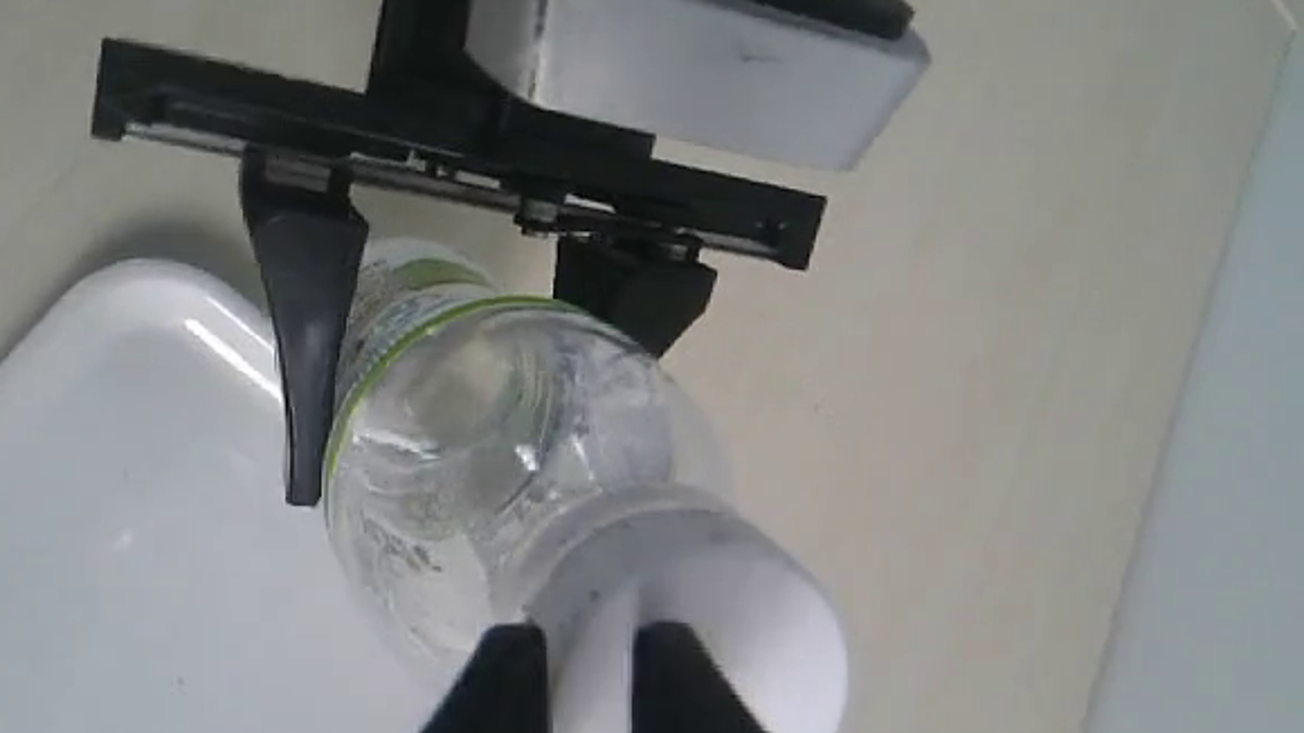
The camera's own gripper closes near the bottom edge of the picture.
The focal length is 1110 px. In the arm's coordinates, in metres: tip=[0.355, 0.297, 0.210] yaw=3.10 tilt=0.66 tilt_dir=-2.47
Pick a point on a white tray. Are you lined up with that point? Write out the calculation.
White tray: pixel (138, 691)
Going straight down, the gripper lands at: (596, 713)
Error right in the image ~ -0.005 m
Error up in the image ~ -0.037 m
Image right, in the arm's axes = (cos(yaw), sin(yaw)) = (cos(3.10), sin(3.10)) = (-0.999, 0.042)
Image up, in the arm's axes = (-sin(yaw), cos(yaw)) = (-0.042, -0.999)
Move = error right * image right + error up * image up = -0.005 * (-0.999, 0.042) + (-0.037) * (-0.042, -0.999) = (0.007, 0.037) m
Goal = tip + move = (0.355, 0.297) + (0.007, 0.037) = (0.362, 0.334) m
Distance to move = sqrt(0.007**2 + 0.037**2) = 0.038 m
Lined up (within 0.02 m)? 0.038 >= 0.02, so no
